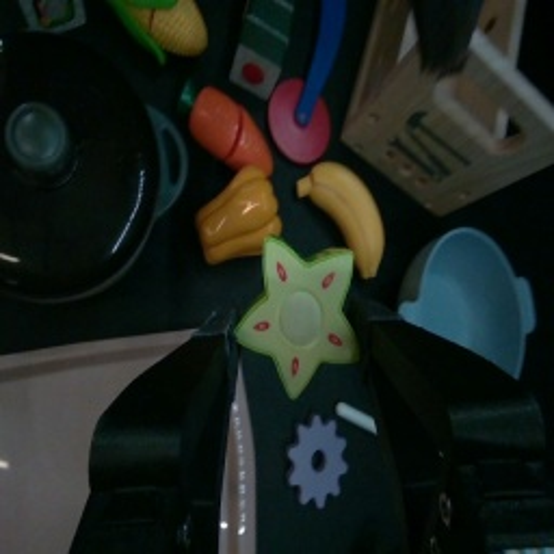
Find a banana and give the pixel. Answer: column 343, row 210
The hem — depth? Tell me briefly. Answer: No hem in view, so I can't say.
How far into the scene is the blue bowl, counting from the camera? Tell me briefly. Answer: Depth: 35.7 centimeters.
